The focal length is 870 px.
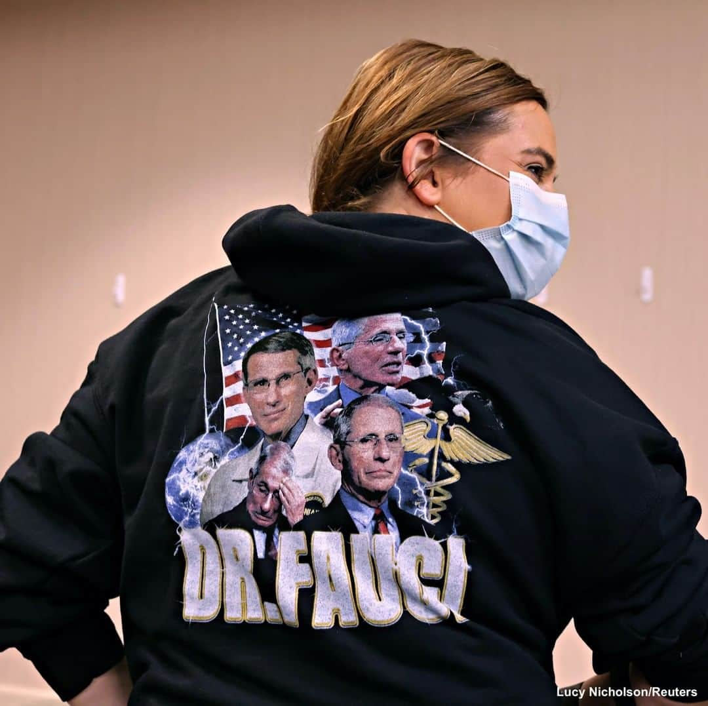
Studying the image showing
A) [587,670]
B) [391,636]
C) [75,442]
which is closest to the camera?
[391,636]

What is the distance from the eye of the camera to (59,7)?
145 inches

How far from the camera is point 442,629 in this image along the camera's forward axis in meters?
0.80

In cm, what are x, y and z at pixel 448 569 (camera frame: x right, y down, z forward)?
(9, 20, 81)

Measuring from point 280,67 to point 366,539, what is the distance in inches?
111

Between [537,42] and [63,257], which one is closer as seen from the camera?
[537,42]

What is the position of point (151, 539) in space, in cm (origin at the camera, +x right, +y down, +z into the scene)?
(-21, 20, 92)

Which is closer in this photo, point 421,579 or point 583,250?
point 421,579

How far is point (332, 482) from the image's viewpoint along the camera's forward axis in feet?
2.81

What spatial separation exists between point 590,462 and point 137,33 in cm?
329

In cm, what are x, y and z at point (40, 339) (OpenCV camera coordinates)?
(-127, -5, 352)

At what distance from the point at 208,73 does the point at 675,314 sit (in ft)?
6.54

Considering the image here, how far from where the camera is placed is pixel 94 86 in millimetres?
3600

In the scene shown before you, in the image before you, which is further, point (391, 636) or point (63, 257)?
point (63, 257)

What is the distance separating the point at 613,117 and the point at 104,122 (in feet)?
6.62

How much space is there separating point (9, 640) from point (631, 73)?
8.36 feet

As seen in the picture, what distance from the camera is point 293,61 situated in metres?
3.32

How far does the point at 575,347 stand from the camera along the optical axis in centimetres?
87

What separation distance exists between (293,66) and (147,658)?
2790 mm

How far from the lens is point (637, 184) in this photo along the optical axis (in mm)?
2775

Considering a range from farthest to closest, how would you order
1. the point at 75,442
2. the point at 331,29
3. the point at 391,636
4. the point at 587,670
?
the point at 331,29 > the point at 587,670 > the point at 75,442 > the point at 391,636

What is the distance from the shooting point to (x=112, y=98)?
3.57 meters

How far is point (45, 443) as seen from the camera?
3.33ft
